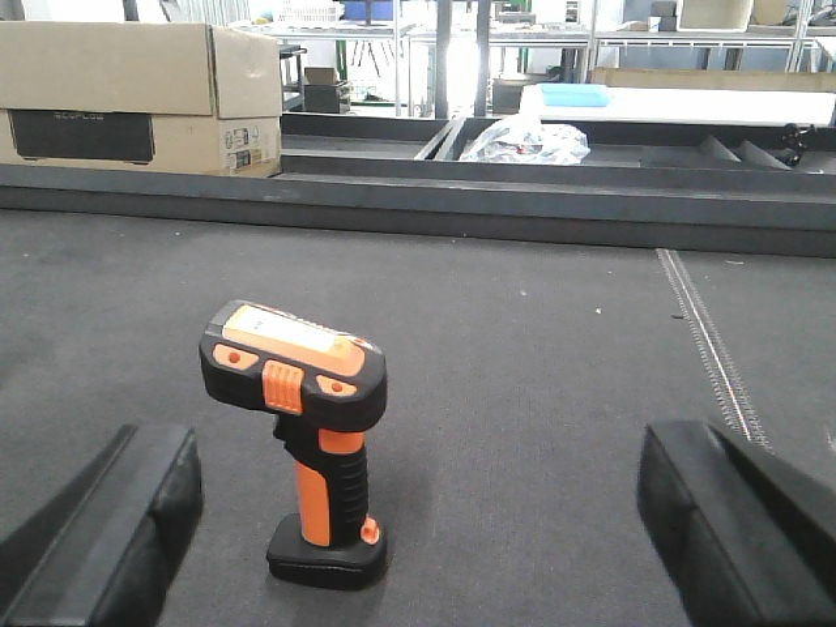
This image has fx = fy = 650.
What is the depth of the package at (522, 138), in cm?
155.0
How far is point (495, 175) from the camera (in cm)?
115.1
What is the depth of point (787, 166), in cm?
143.3
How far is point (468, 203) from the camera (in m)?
0.935
